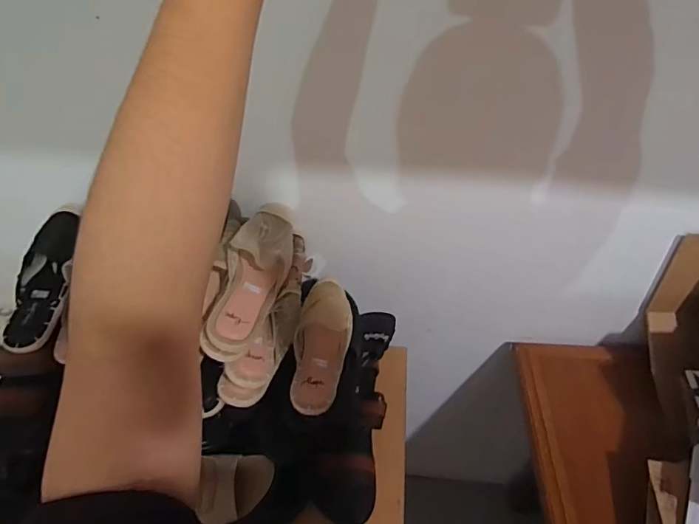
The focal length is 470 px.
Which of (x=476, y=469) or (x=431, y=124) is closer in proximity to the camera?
(x=431, y=124)

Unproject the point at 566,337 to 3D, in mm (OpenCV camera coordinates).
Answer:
(426, 149, 923)

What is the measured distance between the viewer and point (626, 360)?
86.8 centimetres

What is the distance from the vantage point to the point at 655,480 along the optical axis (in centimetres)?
65.4

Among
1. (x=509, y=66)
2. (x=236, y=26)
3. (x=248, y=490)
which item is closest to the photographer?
(x=236, y=26)

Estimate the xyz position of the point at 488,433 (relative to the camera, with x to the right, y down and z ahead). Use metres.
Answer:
(0.383, 0.475, 1.298)

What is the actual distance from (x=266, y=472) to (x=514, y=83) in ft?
2.030

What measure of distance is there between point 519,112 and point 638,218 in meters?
0.286

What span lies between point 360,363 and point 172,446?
590 mm

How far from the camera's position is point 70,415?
0.240 metres

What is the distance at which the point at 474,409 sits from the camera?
131.7 centimetres

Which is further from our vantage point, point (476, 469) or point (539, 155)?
point (476, 469)

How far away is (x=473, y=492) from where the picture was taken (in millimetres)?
1279

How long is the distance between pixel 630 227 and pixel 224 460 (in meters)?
0.716

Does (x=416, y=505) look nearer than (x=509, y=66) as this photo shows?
No

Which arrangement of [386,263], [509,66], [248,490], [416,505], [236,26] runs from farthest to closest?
[416,505]
[386,263]
[248,490]
[509,66]
[236,26]

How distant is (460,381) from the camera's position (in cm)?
104.3

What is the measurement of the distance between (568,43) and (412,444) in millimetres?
1061

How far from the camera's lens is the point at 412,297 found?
873mm

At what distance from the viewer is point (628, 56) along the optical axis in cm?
56.3

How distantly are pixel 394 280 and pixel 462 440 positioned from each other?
697 millimetres

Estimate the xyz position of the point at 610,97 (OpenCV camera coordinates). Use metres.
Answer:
(0.333, -0.210, 0.598)

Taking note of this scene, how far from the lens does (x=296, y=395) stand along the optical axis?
0.644 meters
